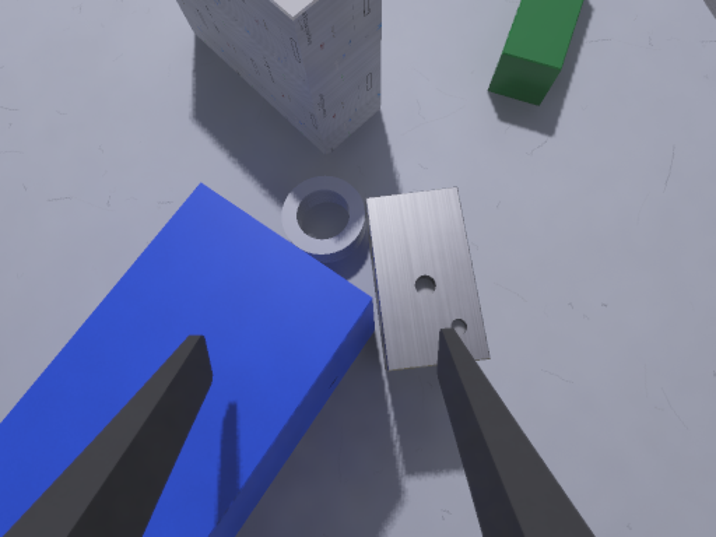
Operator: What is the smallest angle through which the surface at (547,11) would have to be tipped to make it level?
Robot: 0 degrees.
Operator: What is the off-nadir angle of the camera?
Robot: 14 degrees.
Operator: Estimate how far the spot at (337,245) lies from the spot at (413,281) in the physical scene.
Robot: 7.2 centimetres.
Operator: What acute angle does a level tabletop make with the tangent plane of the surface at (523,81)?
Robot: 90 degrees.
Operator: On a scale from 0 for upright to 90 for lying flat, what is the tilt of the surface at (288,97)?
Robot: 0 degrees.
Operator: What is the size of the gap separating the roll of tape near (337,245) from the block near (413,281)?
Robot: 0.5 centimetres.
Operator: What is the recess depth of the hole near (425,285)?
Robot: 0.6 centimetres.
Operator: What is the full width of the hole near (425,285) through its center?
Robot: 0.9 centimetres.
